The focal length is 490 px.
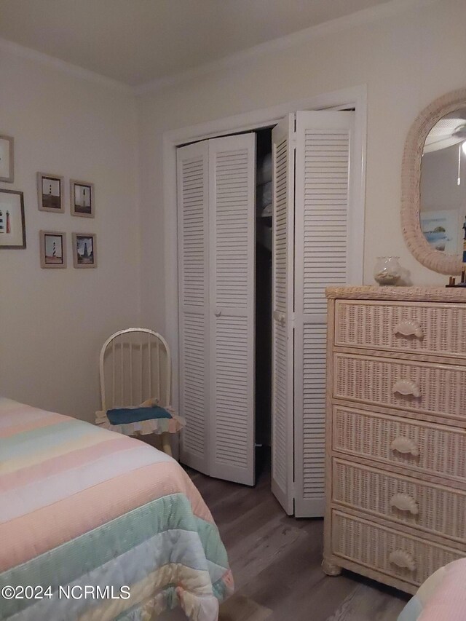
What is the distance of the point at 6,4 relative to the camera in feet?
7.32

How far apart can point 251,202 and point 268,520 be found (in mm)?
1737

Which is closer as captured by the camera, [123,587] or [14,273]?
[123,587]

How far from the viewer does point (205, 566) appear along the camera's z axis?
4.69 feet

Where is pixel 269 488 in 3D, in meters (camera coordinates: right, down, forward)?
(0.22, 1.07, 2.96)

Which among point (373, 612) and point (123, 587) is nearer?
point (123, 587)

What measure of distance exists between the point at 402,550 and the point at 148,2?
100 inches

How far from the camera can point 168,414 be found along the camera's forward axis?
2.74 meters

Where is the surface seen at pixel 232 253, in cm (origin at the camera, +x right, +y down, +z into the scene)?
(0, -33, 292)

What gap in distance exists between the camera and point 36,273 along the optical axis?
110 inches

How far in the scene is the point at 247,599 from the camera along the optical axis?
197 cm

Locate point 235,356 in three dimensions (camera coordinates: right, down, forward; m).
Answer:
(0.02, 0.28, 2.97)

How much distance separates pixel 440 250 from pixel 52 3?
2057 millimetres

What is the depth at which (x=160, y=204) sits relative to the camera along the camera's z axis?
10.6ft

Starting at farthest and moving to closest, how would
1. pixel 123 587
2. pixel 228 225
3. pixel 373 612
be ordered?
pixel 228 225 → pixel 373 612 → pixel 123 587

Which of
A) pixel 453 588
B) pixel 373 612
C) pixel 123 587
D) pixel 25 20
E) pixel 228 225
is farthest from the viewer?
pixel 228 225

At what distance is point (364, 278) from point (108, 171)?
178 centimetres

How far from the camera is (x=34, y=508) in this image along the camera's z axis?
120 cm

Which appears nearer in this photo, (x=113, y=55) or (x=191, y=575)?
(x=191, y=575)

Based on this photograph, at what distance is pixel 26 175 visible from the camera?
2736mm

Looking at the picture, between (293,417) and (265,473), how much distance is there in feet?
2.78

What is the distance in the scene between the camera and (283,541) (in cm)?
239

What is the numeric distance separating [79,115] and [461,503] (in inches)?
111
